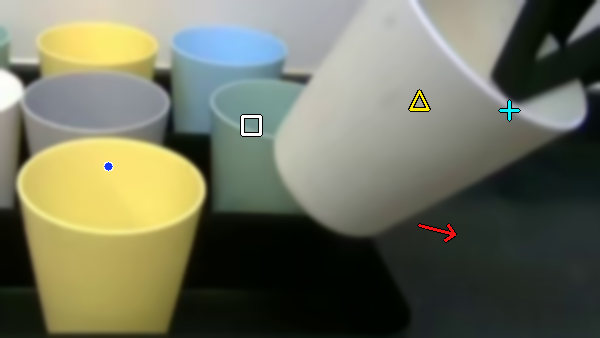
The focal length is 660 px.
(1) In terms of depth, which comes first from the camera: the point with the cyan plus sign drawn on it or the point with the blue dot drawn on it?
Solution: the point with the cyan plus sign drawn on it
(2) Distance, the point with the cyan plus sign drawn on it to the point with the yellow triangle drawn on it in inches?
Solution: 0.9 inches
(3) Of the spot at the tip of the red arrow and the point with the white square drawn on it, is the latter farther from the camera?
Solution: no
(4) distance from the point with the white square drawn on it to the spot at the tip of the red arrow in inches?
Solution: 6.2 inches
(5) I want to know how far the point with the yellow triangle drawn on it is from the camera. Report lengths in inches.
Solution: 8.0 inches
